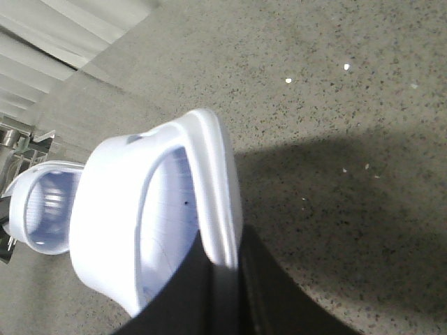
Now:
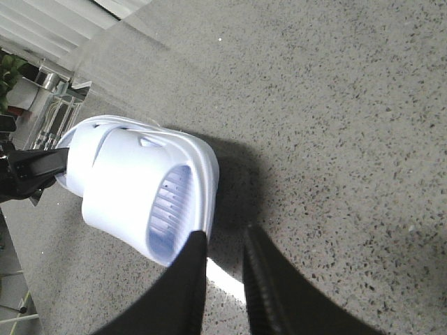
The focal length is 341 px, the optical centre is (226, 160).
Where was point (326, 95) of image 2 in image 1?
[281, 86]
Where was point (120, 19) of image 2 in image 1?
[77, 69]
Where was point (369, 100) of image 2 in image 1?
[316, 81]
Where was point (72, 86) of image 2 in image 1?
[34, 140]
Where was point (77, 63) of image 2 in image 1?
[37, 117]
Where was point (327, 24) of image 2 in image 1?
[271, 32]
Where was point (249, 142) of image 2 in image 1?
hidden
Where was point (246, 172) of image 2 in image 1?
hidden
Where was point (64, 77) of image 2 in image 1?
[24, 132]
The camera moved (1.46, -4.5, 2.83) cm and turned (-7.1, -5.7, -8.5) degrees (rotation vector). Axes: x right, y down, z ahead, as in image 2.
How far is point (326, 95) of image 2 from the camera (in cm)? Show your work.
Same point in image 1: (281, 86)
Lens distortion: small
Without the rotation = (281, 86) rotated by (7.1, 5.7, 8.5) degrees = (333, 50)
Disparity in y = 50 - 95 = -45 px
Pixels from centre = 50 - 160 = -110 px
Depth = (focal length * move down - pixels from centre * move ahead) / disparity = (341 * (-4.5) - (-110) * 2.83) / (-45) = (-1534.5 - (-311.3)) / (-45) = -1223.2 / (-45) = 27.2 cm
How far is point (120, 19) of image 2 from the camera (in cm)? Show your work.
Same point in image 1: (77, 69)
Lens distortion: small
Without the rotation = (77, 69) rotated by (7.1, 5.7, 8.5) degrees = (128, 7)
Disparity in y = 7 - 19 = -12 px
Pixels from centre = 7 - 160 = -153 px
Depth = (focal length * move down - pixels from centre * move ahead) / disparity = (341 * (-4.5) - (-153) * 2.83) / (-12) = (-1534.5 - (-432.99)) / (-12) = -1101.51 / (-12) = 91.8 cm
